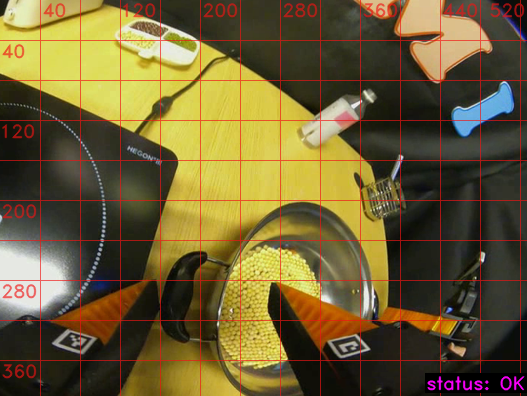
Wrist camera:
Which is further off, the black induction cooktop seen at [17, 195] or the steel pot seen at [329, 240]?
steel pot
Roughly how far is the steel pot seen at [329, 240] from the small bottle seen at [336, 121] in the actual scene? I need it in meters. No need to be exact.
0.27
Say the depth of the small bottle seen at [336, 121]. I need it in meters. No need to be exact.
0.45
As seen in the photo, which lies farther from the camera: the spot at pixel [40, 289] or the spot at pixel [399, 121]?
spot at pixel [399, 121]
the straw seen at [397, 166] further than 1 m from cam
no
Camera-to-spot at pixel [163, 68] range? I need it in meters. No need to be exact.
0.32
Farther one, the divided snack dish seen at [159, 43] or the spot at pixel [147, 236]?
divided snack dish seen at [159, 43]
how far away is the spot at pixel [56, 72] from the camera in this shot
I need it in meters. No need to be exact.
0.18
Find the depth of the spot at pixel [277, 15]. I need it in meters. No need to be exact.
0.37
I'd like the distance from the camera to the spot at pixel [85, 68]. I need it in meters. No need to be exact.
0.22
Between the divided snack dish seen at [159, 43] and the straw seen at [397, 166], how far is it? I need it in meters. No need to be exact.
0.64
